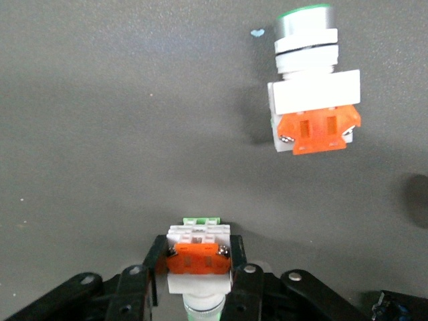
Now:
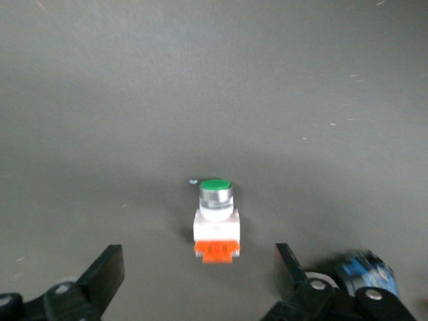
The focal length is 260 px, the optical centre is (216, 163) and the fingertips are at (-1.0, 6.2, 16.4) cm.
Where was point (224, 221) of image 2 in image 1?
[327, 73]
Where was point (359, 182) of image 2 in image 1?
out of view
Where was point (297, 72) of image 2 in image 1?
out of view
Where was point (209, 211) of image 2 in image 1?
[297, 58]
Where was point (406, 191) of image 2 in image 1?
out of view
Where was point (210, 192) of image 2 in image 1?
[297, 15]
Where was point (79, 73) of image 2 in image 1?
out of view
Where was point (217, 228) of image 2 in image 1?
[315, 86]
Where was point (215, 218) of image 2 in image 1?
[310, 69]
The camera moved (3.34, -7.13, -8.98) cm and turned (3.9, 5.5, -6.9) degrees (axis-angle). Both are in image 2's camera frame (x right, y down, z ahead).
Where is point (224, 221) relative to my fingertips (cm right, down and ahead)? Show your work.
Same point in image 1: (327, 73)
Lens distortion: small
With the camera's turn undone = (327, 73) rotated by (-3.9, -5.5, 6.9) degrees = (305, 107)
Disparity in y = 107 - 221 = -114 px
Pixels from centre = 107 - 163 = -56 px
Depth = (focal length · move down - pixels from centre · move ahead) / disparity = (260 · (-7.13) - (-56) · (-8.98)) / (-114) = (-1853.8 - 502.88) / (-114) = -2356.68 / (-114) = 20.7 cm
Right of the camera = (x - centre x) · depth / focal length = (224 - 216) · 20.7 / 260 = 0.6 cm
Down from the camera = (y - centre y) · depth / focal length = (221 - 163) · 20.7 / 260 = 4.6 cm
Offset = (right, down, depth) - fingertips = (0.6, 4.6, 20.7) - (-1.0, 6.2, 16.4) = (1.6, -1.6, 4.3) cm
Between the fingers? no
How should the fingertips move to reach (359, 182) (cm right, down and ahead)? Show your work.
Same point in image 1: out of view, so can't triangulate
Estimated depth ≈ 22.1 cm
Right of the camera = (x - centre x) · depth / focal length = (359 - 216) · 22.1 / 260 = 12.2 cm
Down from the camera = (y - centre y) · depth / focal length = (182 - 163) · 22.1 / 260 = 1.6 cm
Offset = (right, down, depth) - fingertips = (12.2, 1.6, 22.1) - (-1.0, 6.2, 16.4) = (13.2, -4.6, 5.7) cm
Between the fingers? no
